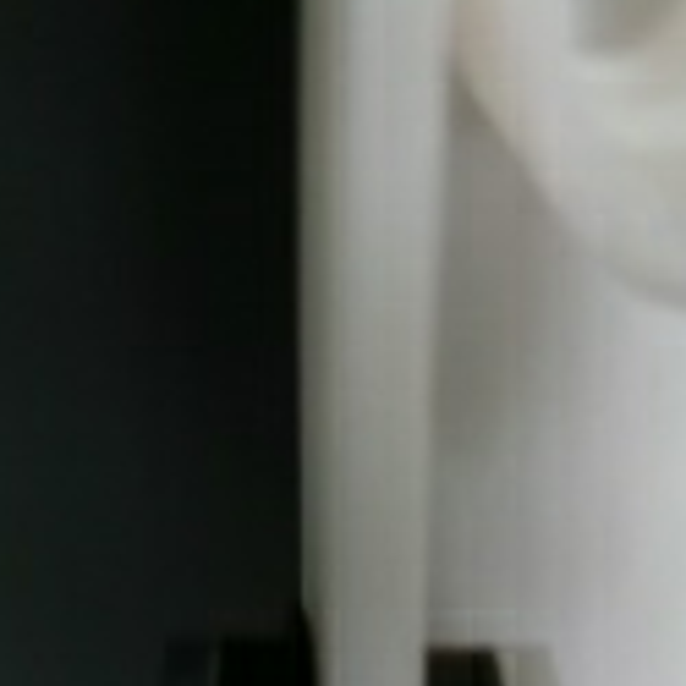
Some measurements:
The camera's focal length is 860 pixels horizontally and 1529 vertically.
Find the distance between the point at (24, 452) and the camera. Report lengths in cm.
11.0 centimeters
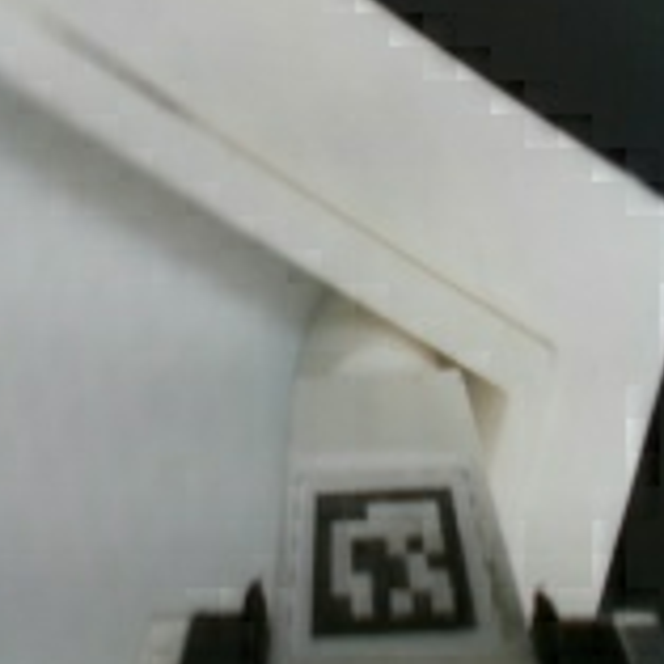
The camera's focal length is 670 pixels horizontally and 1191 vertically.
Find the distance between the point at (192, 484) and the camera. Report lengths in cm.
15.4 centimeters
